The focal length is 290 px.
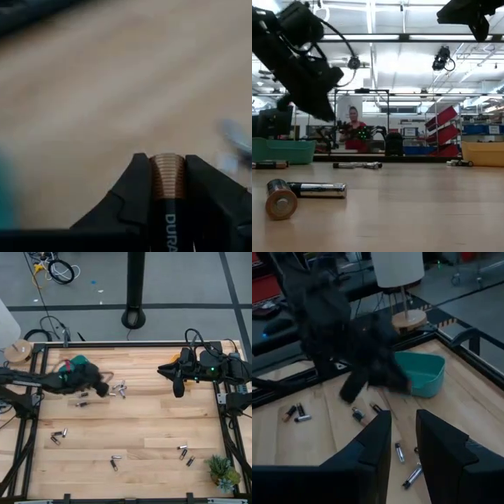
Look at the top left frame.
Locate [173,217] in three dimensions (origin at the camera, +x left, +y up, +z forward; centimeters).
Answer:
(-1.4, -2.6, 8.2)

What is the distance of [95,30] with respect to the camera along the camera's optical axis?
0.292m

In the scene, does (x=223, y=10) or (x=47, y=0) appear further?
(x=223, y=10)

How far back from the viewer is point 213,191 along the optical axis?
7.4 centimetres

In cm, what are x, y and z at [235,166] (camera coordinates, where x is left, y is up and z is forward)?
(-8.8, -3.2, 22.3)

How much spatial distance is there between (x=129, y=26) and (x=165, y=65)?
0.207ft

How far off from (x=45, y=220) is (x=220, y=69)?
203 mm

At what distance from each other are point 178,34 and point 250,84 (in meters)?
0.090

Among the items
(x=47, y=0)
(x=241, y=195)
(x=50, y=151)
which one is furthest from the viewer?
(x=47, y=0)

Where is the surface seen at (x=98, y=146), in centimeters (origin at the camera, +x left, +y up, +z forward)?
(2.1, -1.7, 23.0)

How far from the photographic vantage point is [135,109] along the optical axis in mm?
247

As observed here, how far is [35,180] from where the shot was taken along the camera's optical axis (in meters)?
0.216

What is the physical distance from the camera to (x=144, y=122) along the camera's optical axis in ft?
0.792

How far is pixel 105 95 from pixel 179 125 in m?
0.070

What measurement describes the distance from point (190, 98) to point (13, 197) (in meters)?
0.165

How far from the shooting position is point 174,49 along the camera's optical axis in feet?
0.926

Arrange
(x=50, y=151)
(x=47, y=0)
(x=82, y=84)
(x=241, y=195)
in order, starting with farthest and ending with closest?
(x=47, y=0) → (x=82, y=84) → (x=50, y=151) → (x=241, y=195)

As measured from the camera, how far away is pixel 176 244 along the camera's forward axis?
7.9cm

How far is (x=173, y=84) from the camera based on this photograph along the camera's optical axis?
0.857 feet

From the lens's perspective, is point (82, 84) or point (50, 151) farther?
point (82, 84)

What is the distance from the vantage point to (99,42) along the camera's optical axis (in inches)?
11.19

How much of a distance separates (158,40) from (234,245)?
0.255m
